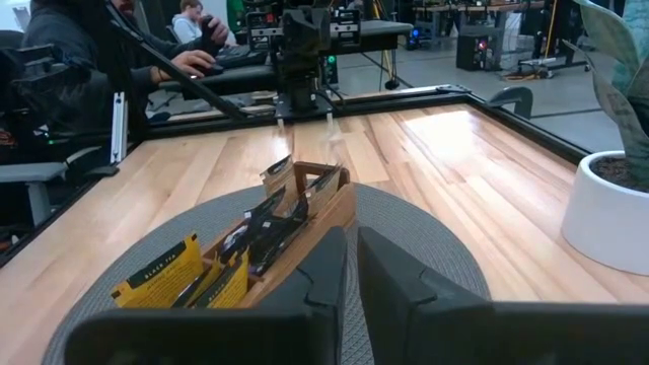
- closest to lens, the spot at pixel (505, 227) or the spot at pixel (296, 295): the spot at pixel (296, 295)
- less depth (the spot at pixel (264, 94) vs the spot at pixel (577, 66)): the spot at pixel (264, 94)
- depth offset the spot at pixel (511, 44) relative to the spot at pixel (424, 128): 4.052m
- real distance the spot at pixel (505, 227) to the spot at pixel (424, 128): 0.319m
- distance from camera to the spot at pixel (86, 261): 0.363m
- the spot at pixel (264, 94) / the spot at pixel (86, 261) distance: 0.765m
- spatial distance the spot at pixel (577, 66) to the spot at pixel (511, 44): 0.885m
